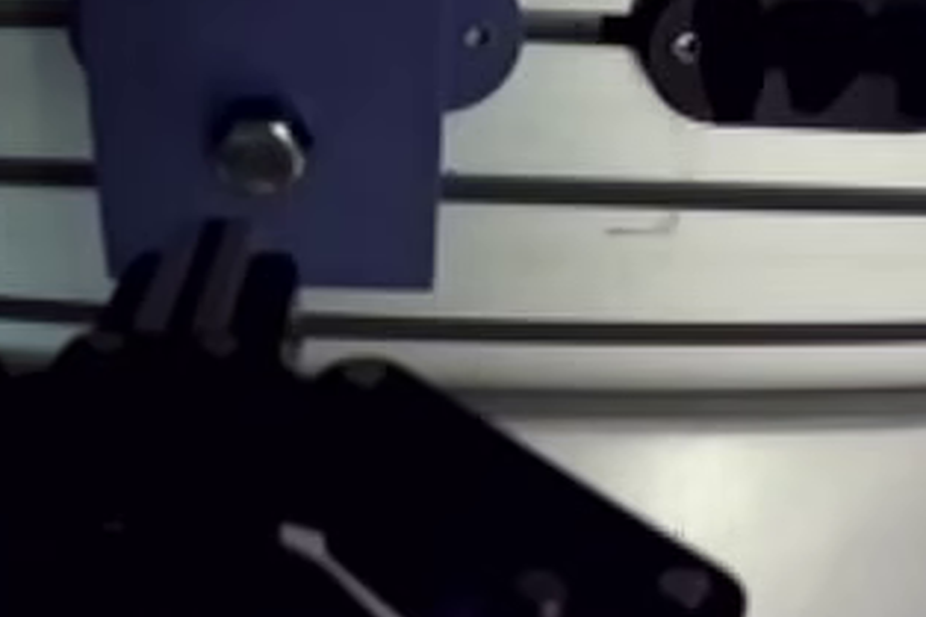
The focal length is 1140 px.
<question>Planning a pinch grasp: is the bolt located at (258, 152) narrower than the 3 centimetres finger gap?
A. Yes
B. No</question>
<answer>A. Yes</answer>
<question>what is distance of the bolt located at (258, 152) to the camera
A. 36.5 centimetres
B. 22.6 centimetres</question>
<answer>B. 22.6 centimetres</answer>
